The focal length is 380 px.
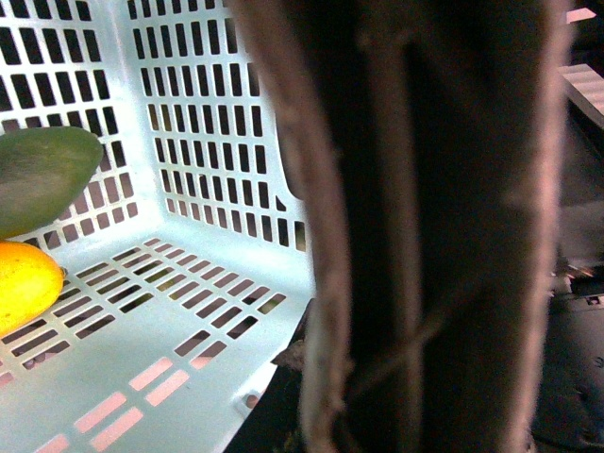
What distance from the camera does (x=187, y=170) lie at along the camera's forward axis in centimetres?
30.9

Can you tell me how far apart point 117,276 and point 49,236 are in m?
0.060

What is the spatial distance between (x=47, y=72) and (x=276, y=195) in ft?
0.575

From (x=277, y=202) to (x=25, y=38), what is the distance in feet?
0.636

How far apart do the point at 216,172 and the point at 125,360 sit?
14.8 centimetres

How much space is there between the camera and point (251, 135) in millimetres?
261

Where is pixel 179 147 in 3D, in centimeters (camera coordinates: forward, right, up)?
(30.1, -9.7, 6.7)

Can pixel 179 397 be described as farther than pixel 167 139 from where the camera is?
No

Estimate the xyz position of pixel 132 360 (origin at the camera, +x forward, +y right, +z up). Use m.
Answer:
(0.219, -0.098, -0.076)

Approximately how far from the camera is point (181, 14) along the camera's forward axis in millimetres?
249

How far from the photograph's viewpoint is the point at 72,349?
0.227 meters

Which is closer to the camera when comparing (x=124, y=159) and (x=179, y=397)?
(x=179, y=397)

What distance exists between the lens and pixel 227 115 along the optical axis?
265mm

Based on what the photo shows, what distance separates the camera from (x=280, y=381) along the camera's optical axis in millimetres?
79

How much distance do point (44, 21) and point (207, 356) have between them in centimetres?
24.1

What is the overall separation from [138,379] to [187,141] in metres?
0.176

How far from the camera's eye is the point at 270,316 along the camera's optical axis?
24.7 cm

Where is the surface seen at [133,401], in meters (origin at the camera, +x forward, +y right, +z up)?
(0.195, -0.087, -0.089)

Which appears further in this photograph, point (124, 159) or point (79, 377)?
point (124, 159)

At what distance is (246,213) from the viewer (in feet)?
0.972

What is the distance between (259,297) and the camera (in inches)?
10.42
